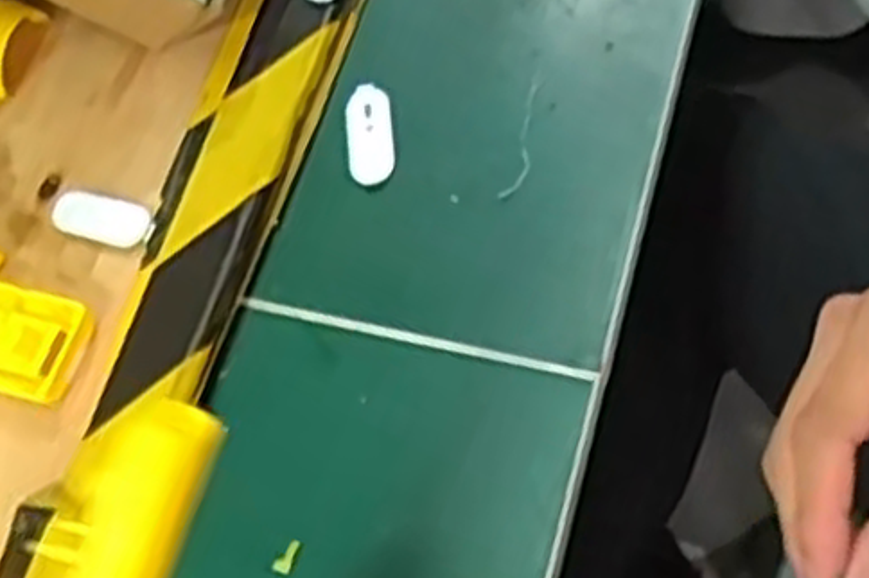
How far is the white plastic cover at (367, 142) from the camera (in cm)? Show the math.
Opposite edges: (366, 83), (373, 188)
Physical size ≈ 4.8 cm
Size in the image = √((373 - 366)² + (188 - 83)²) = 105 px
Focal length ≈ 1160 px
Depth = focal length × physical size / size in the image = 1160 × 4.8 / 105 = 53.0 cm
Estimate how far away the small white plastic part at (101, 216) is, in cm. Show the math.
Opposite edges: (51, 205), (152, 232)
Physical size ≈ 4.6 cm
Size in the image = √((152 - 51)² + (232 - 205)²) = 105 px
Depth = focal length × physical size / size in the image = 1160 × 4.6 / 105 = 50.8 cm
